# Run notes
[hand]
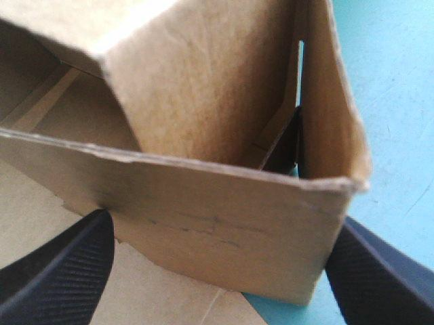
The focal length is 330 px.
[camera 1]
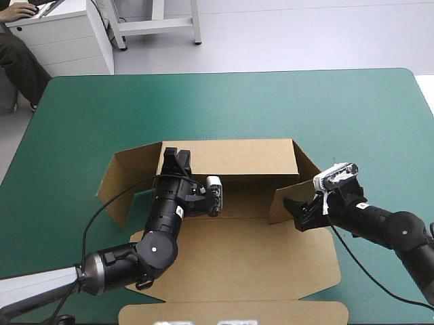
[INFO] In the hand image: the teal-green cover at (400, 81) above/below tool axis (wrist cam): 23 mm up.
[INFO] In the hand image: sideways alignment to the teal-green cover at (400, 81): 157 mm right.
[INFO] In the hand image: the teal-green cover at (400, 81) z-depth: 291 mm.
